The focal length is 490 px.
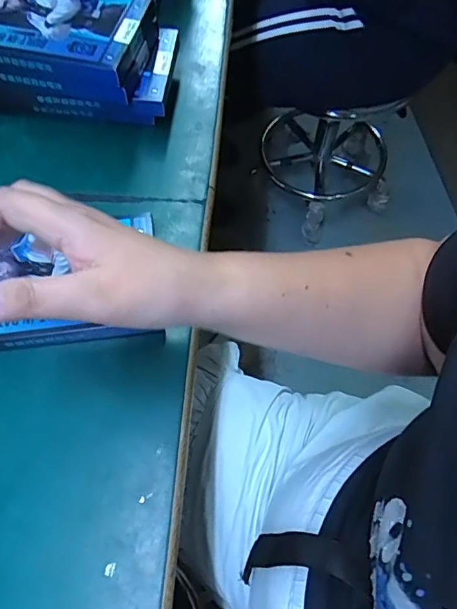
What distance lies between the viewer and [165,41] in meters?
0.46

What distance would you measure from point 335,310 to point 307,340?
0.03 metres

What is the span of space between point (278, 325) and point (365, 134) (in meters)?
1.22

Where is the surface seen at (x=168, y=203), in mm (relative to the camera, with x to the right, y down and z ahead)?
(-50, -83, 411)

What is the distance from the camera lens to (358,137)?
138.8 centimetres

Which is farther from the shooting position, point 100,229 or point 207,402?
point 207,402

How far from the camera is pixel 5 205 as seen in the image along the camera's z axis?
0.25 m

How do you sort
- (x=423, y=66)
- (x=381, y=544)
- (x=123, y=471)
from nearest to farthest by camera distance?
(x=381, y=544)
(x=123, y=471)
(x=423, y=66)

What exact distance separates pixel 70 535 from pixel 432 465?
8.42 inches

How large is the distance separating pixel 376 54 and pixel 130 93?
0.65 meters

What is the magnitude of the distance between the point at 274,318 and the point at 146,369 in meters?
0.10

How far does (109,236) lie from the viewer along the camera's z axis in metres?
0.25

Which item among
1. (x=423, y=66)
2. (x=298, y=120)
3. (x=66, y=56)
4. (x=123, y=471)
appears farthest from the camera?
(x=298, y=120)

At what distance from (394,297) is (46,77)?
1.053 ft

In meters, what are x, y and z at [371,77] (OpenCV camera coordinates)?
(0.263, -0.416, 0.949)

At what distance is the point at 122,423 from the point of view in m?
0.32

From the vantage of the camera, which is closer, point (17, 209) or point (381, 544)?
point (381, 544)

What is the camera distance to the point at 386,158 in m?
1.23

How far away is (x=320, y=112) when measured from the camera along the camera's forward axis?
105.2 cm

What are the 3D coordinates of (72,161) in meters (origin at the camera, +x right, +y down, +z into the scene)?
(-0.136, -0.124, 0.432)

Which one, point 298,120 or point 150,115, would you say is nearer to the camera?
point 150,115

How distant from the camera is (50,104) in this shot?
1.421ft

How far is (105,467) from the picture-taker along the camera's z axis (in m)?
0.31
